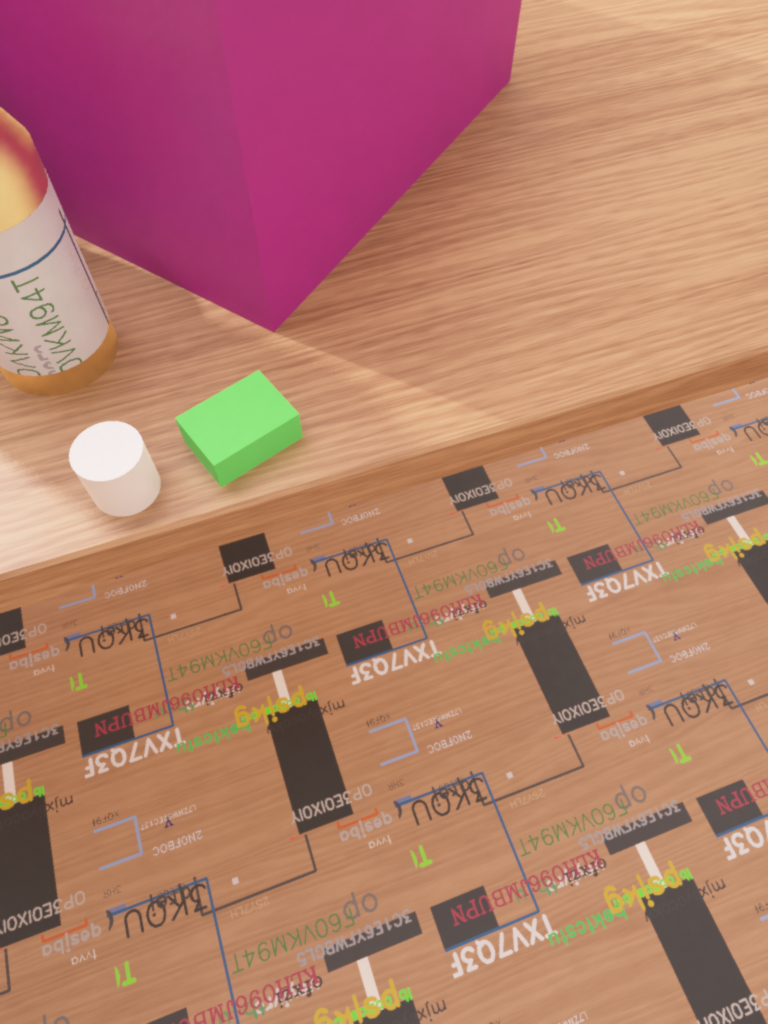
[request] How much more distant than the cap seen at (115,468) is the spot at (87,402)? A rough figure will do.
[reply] 5 centimetres
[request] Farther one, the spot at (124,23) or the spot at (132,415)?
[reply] The spot at (132,415)
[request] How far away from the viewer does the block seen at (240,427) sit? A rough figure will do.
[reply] 33 centimetres
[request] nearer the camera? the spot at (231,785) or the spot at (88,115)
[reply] The spot at (88,115)
